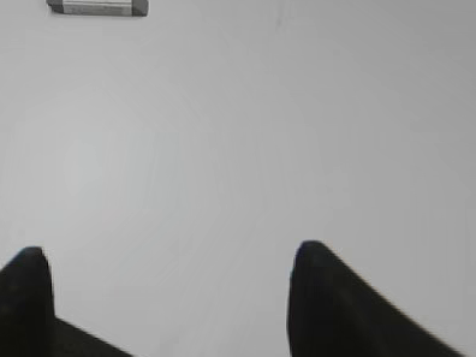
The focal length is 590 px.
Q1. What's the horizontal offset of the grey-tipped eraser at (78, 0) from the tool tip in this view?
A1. Left: 5.6 cm.

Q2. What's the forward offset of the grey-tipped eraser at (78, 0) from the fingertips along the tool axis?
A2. 28.7 cm.

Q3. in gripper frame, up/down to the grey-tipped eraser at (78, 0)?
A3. Up: 1.5 cm.

